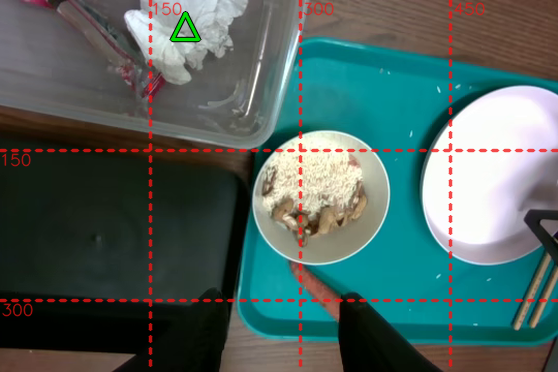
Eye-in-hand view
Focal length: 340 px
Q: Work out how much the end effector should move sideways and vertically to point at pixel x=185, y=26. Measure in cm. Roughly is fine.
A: 7 centimeters to the left / 7 centimeters up
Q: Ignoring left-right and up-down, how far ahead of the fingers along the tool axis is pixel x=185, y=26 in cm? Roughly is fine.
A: 20 centimeters
